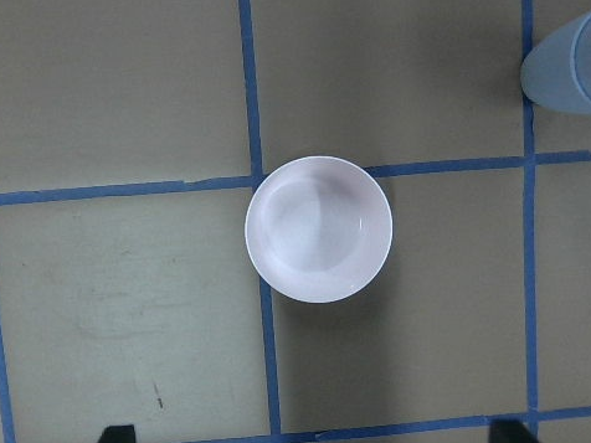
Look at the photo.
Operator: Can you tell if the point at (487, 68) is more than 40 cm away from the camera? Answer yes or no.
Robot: Yes
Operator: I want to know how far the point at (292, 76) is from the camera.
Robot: The distance between the lens and the point at (292, 76) is 48.9 cm.
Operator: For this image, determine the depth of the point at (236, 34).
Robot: Relative to the camera, the point at (236, 34) sits at a depth of 48.1 cm.
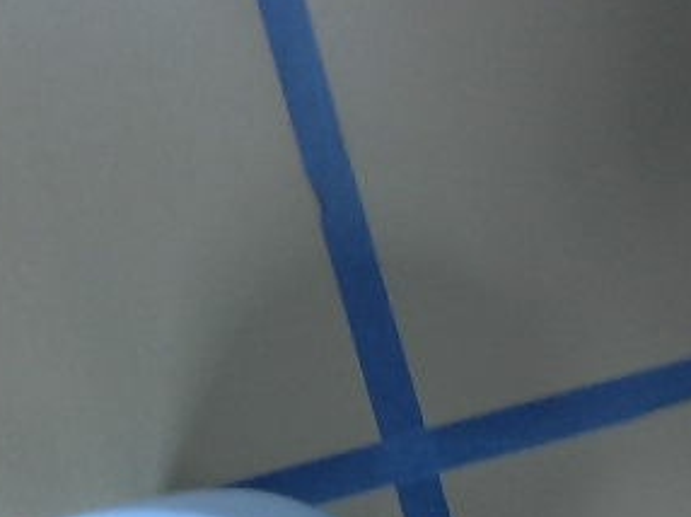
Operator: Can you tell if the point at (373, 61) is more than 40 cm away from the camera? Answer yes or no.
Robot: No
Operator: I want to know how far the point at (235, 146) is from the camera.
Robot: The distance between the lens and the point at (235, 146) is 24.1 cm.
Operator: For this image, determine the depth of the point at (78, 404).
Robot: Relative to the camera, the point at (78, 404) sits at a depth of 24.2 cm.
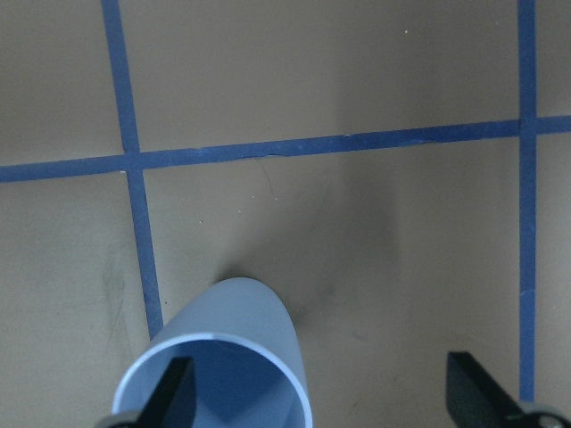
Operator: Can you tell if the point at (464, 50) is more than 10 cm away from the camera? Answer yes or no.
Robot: Yes
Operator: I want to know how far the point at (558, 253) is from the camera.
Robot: The distance between the lens and the point at (558, 253) is 25.3 cm.
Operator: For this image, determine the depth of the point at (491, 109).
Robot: Relative to the camera, the point at (491, 109) sits at a depth of 24.0 cm.
